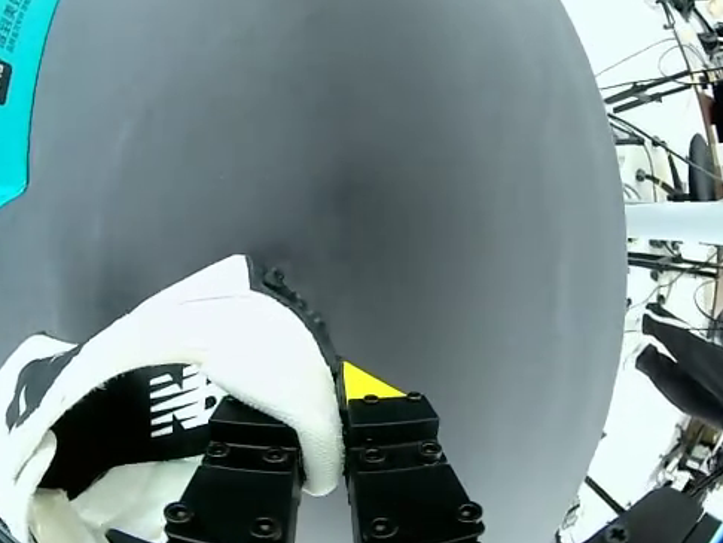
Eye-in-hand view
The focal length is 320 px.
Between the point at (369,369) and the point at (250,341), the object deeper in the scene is the point at (369,369).
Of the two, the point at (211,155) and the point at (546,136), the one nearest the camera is the point at (211,155).
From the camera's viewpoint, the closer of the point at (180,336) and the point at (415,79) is the point at (180,336).
